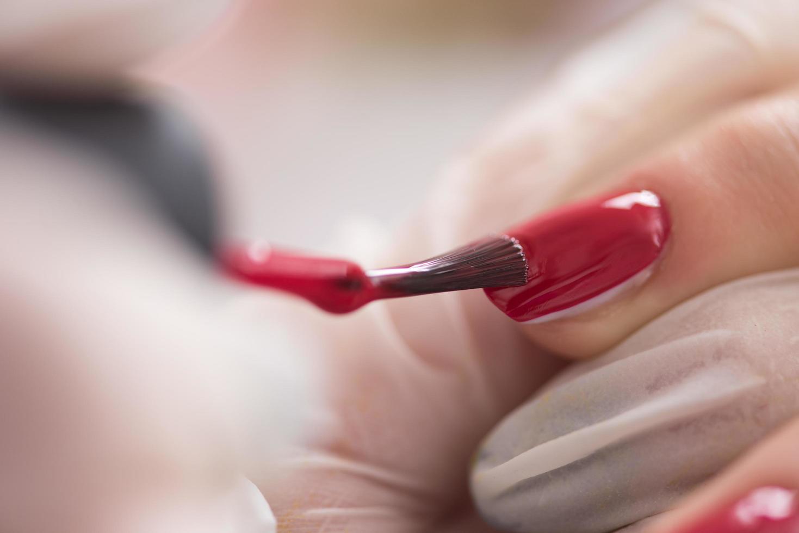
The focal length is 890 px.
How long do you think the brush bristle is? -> Roughly 0.4 in
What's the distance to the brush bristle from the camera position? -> Roughly 2.5 in
